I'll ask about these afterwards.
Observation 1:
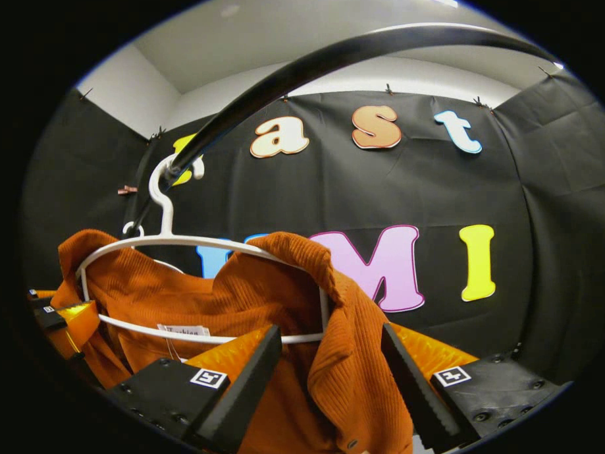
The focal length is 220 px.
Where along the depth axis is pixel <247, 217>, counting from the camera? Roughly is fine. 30 inches.
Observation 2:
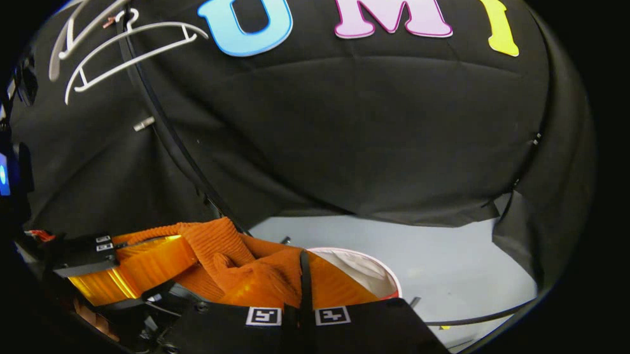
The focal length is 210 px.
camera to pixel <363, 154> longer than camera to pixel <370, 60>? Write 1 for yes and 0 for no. 1
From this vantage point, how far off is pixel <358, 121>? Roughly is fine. 26 inches.
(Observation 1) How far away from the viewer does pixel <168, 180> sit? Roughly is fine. 7 inches.
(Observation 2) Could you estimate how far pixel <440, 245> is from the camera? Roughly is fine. 37 inches.
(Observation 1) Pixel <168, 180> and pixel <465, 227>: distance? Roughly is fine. 32 inches.
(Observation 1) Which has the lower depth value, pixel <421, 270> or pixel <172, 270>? Pixel <172, 270>.
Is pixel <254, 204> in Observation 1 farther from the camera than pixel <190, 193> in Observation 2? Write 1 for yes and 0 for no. 0
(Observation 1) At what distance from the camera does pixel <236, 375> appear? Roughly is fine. 3 inches.
